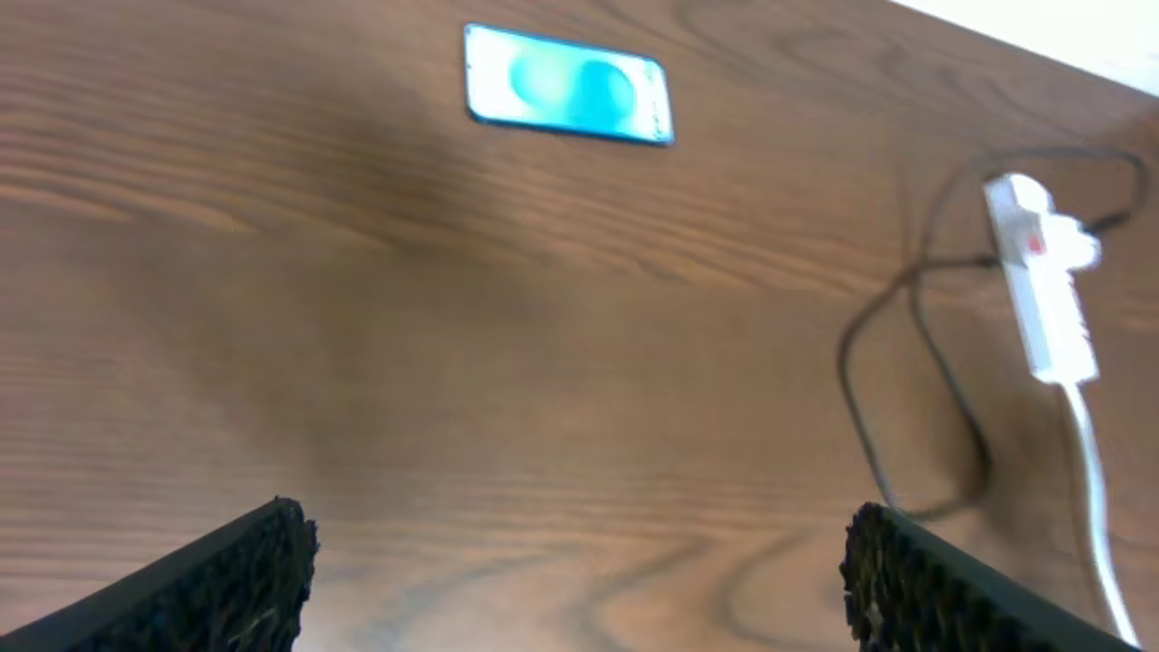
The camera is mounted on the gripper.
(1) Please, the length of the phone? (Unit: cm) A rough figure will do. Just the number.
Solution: 15
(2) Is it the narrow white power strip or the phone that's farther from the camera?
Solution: narrow white power strip
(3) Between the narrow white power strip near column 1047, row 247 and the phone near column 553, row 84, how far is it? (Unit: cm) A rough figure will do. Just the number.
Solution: 46
